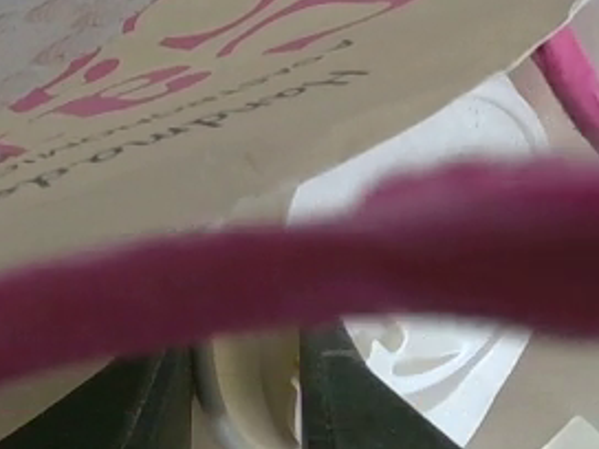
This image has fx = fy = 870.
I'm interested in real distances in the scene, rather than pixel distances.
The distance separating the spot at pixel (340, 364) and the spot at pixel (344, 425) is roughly 0.02 meters.
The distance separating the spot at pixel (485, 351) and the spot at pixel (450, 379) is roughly 0.01 meters.
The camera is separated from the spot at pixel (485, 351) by 0.18 meters.
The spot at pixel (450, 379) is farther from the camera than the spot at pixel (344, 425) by 0.08 meters.
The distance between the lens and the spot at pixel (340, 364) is 0.11 meters.
